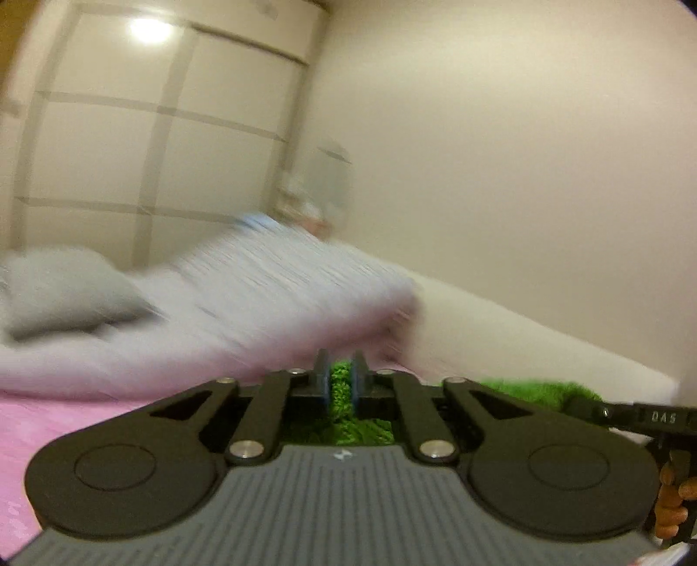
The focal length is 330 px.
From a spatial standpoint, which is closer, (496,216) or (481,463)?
(481,463)

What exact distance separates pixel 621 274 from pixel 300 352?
97.8 centimetres

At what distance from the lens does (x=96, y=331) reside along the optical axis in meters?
0.572

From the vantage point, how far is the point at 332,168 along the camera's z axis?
1.786 m

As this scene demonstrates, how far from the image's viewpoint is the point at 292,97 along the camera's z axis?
2.105 m

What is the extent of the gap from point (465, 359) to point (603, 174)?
2.519ft

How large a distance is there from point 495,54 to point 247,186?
68.66 inches

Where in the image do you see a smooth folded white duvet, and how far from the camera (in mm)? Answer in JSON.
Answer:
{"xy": [262, 296], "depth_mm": 805}

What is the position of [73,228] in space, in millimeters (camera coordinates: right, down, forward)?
(-1627, -301, 1444)

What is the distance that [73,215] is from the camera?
142.3 cm

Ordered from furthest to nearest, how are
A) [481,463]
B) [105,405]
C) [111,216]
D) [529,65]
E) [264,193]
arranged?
[264,193]
[111,216]
[529,65]
[105,405]
[481,463]

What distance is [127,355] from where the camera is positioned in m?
0.557

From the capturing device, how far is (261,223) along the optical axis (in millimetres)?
1722

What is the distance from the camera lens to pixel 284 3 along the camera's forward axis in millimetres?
1745

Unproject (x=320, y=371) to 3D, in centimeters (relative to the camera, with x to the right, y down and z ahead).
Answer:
(-0.8, 3.2, 11.0)

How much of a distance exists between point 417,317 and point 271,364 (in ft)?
1.644

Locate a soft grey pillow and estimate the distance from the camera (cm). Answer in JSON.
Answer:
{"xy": [65, 288], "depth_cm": 55.4}

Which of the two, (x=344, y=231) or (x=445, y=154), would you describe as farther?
(x=344, y=231)

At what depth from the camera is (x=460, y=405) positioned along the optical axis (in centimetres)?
7.8
